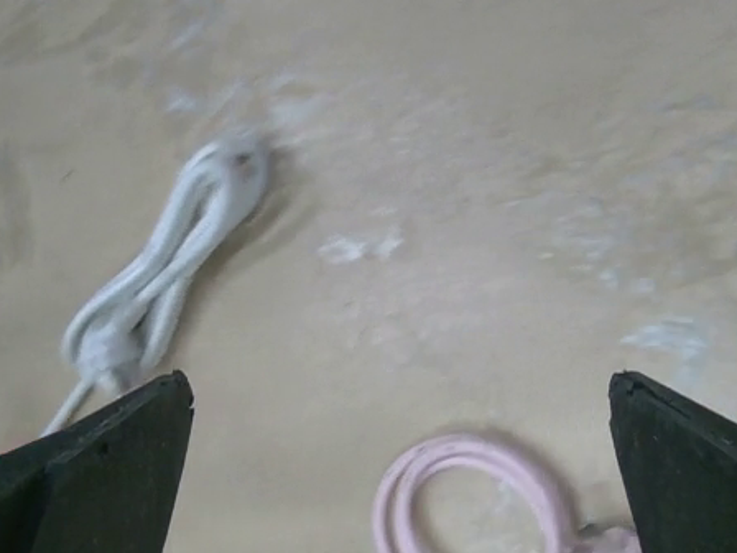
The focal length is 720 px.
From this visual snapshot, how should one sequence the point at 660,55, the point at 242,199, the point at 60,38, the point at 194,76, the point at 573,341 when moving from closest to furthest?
the point at 660,55
the point at 573,341
the point at 242,199
the point at 194,76
the point at 60,38

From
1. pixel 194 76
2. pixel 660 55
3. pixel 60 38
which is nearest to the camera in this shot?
pixel 660 55

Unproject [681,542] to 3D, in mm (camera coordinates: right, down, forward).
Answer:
(51, 43, 112)

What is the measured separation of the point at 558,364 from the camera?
31.5 cm

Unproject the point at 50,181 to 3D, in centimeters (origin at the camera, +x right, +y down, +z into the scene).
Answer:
(-20.1, -6.0, 46.3)

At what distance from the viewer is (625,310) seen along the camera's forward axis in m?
0.299

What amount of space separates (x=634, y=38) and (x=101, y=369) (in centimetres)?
31.4

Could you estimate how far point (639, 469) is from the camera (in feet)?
0.435

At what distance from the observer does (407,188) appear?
34.4cm

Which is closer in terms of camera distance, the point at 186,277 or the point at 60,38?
the point at 186,277

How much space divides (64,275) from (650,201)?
35.6 cm

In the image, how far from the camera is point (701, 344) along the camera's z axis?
285mm

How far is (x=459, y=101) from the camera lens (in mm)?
327

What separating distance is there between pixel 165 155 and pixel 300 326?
0.130 meters

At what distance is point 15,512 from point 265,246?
30.3 centimetres

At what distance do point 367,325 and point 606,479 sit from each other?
134 mm

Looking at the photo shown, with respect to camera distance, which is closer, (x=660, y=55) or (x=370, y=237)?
(x=660, y=55)

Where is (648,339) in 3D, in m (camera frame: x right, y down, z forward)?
(0.119, 0.027, 0.295)

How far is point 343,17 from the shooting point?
0.354 m

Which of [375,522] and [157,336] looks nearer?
[375,522]

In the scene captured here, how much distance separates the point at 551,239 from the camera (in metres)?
0.312

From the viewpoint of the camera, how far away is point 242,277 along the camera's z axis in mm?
396

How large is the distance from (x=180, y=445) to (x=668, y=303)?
0.218 metres
